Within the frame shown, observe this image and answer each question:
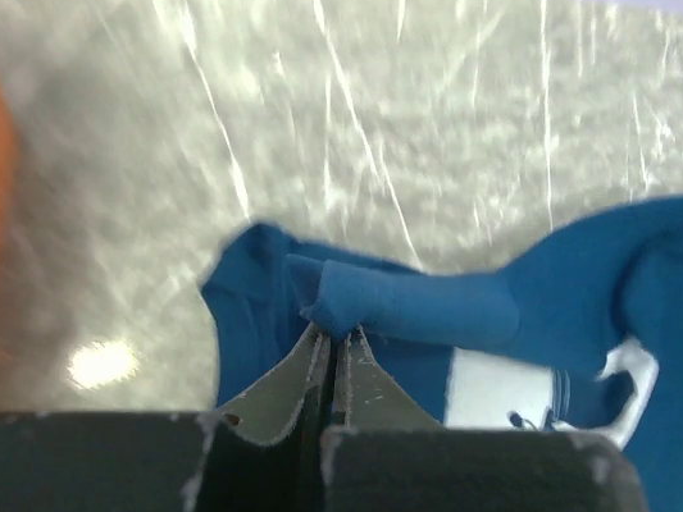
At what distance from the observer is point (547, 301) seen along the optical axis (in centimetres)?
35.1

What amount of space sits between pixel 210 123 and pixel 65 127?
3.33 inches

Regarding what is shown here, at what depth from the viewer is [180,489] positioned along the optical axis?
1.27 inches

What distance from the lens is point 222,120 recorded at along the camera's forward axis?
0.338m

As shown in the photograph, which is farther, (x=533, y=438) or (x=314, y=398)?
(x=314, y=398)

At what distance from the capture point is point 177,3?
1.139 feet

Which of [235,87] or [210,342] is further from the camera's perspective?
[235,87]

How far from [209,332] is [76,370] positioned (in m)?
0.073

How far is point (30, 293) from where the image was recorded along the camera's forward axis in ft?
0.909

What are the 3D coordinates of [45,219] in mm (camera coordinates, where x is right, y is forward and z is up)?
(-167, 288, 21)

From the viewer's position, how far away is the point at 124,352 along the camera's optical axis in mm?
286

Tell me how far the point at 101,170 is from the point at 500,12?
364mm

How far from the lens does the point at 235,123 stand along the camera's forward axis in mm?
341

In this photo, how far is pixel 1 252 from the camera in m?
0.277

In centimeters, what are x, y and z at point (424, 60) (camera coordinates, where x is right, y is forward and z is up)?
(6.8, 40.9, 15.9)

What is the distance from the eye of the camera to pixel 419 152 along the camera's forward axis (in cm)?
38.6

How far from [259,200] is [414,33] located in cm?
20.0

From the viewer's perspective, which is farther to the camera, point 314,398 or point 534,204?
point 534,204

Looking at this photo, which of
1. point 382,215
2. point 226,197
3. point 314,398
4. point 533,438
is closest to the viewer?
point 533,438

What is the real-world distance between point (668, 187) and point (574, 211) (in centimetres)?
13.0

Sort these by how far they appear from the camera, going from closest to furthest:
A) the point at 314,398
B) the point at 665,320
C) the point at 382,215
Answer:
the point at 314,398, the point at 382,215, the point at 665,320

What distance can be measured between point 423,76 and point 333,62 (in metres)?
0.076

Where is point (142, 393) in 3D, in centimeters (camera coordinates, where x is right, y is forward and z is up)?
(-11.2, 28.3, -7.8)
